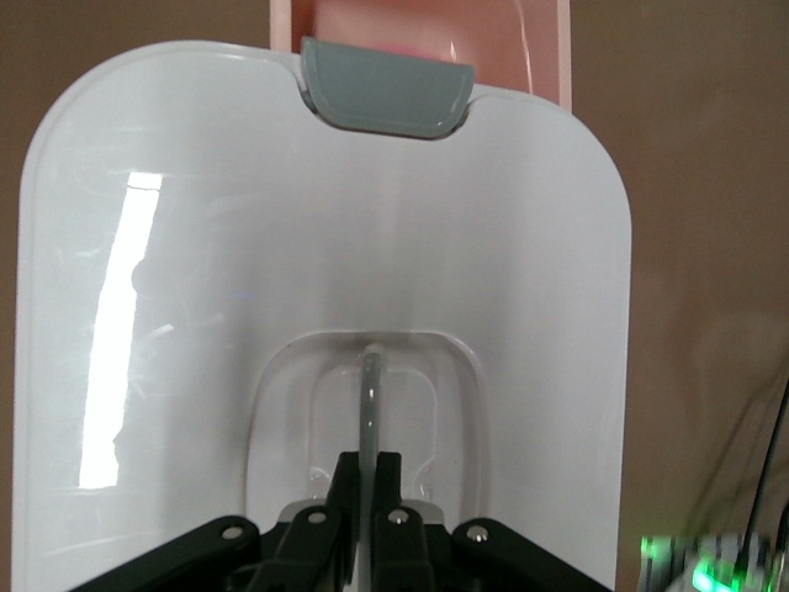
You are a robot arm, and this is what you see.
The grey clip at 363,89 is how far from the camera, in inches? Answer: 6.8 inches
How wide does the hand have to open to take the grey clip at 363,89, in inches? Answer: 1.1 inches
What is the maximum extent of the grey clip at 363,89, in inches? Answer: 2.4 inches
